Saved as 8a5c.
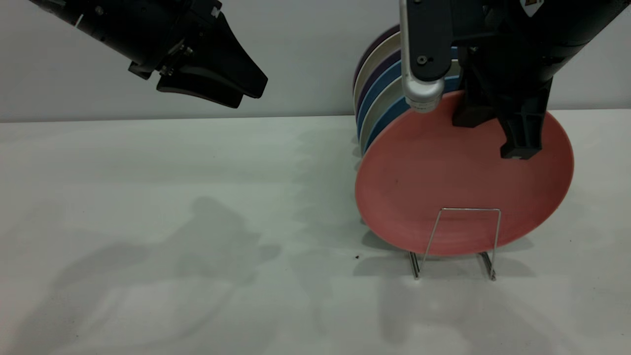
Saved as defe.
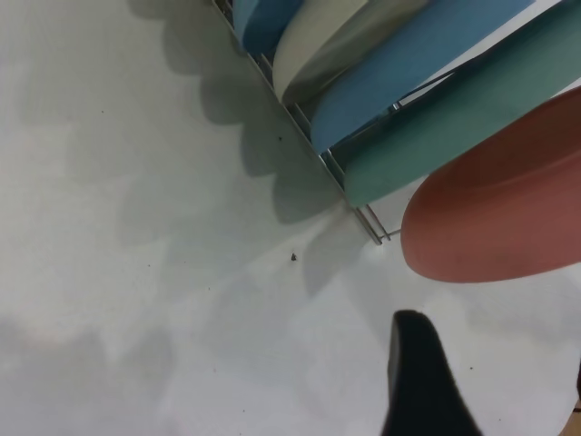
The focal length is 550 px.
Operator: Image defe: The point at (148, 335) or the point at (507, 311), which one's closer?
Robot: Closer: the point at (148, 335)
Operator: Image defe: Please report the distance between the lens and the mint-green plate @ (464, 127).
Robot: Depth: 9.5 inches.
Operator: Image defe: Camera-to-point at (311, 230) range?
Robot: I'd estimate 13.7 inches.
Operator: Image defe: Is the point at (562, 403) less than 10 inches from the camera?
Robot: No
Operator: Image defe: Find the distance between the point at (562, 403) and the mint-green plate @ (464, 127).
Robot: Just about 12.1 inches.
